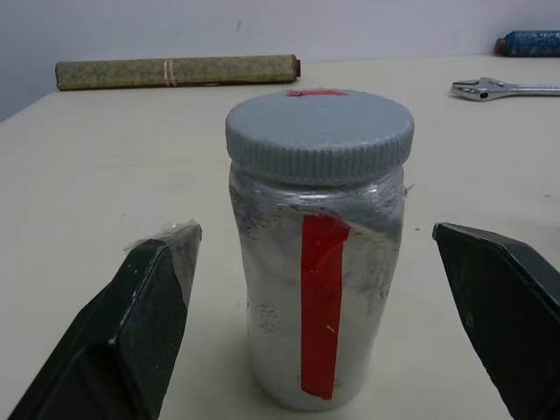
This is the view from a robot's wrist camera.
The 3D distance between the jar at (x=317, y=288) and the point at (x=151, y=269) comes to 41 mm.
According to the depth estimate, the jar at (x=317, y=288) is 89 mm from the camera.
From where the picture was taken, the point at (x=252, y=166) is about 78 mm away.
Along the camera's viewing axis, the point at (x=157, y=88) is 528 mm out.
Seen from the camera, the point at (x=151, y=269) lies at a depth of 69 mm.
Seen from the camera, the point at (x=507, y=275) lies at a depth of 68 mm.
